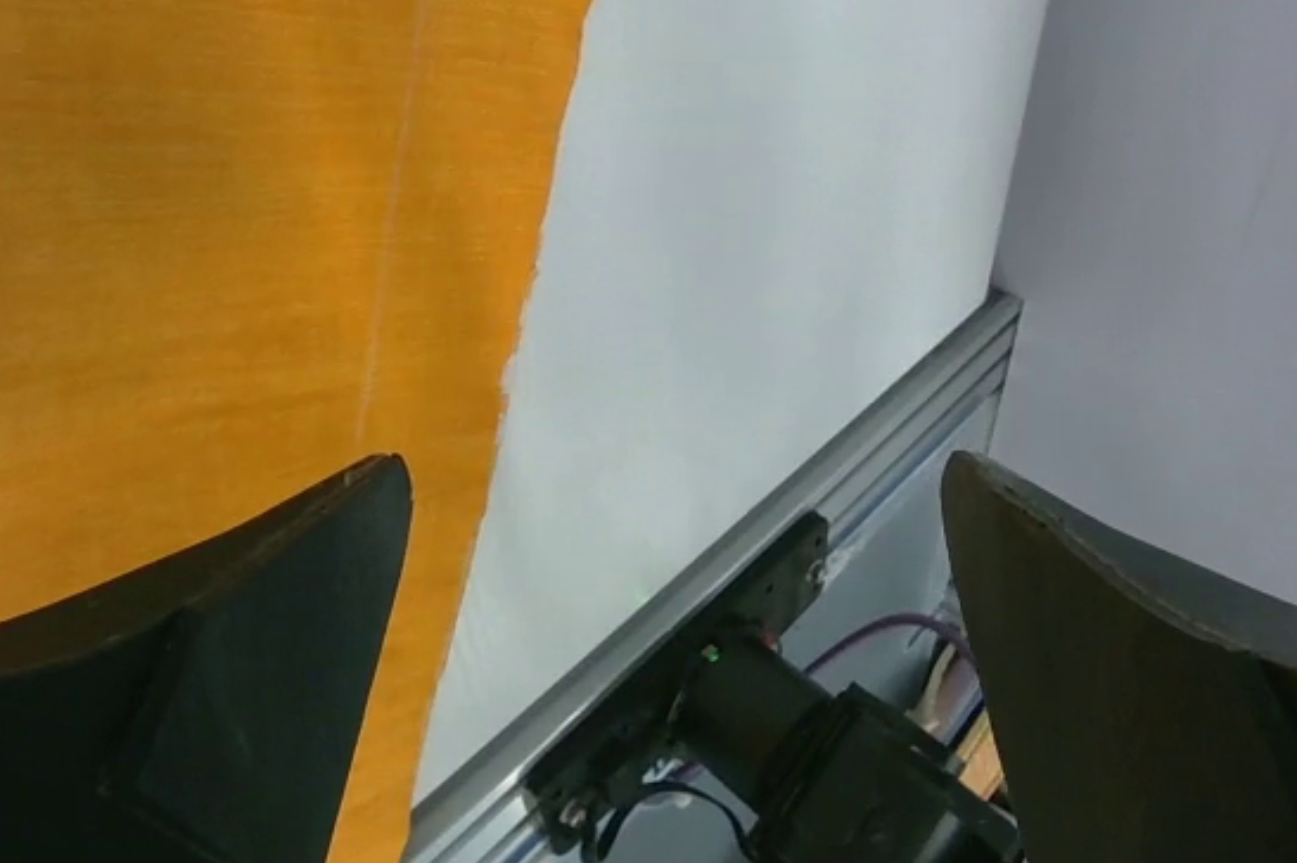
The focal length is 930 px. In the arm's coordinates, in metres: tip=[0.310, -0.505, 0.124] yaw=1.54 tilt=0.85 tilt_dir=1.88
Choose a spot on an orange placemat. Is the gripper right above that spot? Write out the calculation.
Orange placemat: pixel (238, 17)
Spot straight below the gripper: (333, 236)
Gap right in the picture: about -0.009 m
Gap up in the picture: about 0.051 m
Picture right, in the arm's axes = (cos(yaw), sin(yaw)) = (cos(1.54), sin(1.54)) = (0.031, 1.000)
Picture up, in the arm's axes = (-sin(yaw), cos(yaw)) = (-1.000, 0.031)
Move = gap right * picture right + gap up * picture up = -0.009 * (0.031, 1.000) + 0.051 * (-1.000, 0.031) = (-0.051, -0.007) m
Target = tip + move = (0.310, -0.505) + (-0.051, -0.007) = (0.259, -0.512) m
Length of the move = sqrt((-0.051)^2 + (-0.007)^2) = 0.051 m
Lined up (within 0.02 m)? 0.051 >= 0.02, so no
